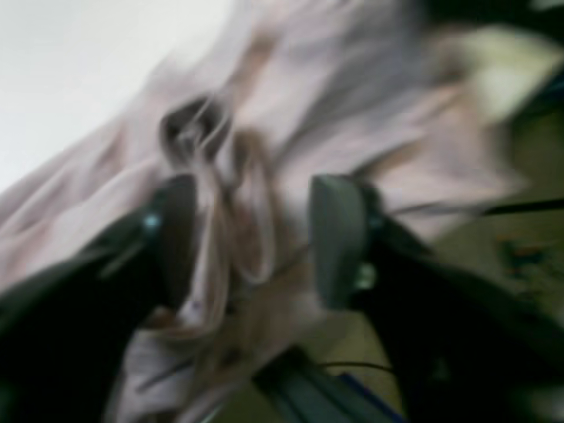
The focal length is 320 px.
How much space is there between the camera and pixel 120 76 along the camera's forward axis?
15.9 centimetres

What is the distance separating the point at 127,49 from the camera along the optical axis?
6.31 inches

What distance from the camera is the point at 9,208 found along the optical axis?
0.432 feet

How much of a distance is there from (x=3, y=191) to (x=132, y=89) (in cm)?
7.8

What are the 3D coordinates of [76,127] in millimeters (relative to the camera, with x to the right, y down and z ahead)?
(-103, -42, 152)

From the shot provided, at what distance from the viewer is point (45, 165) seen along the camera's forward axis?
143mm

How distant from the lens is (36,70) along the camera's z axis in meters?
0.148

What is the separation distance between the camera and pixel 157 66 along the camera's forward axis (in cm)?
16.5

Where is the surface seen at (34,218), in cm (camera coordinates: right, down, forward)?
(-10.8, 0.3, 13.1)

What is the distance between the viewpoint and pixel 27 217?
13.0 centimetres

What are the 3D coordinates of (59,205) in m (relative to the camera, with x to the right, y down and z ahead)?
(-0.099, -0.002, 0.133)

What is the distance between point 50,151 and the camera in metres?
0.148

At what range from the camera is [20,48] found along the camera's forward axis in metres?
0.146
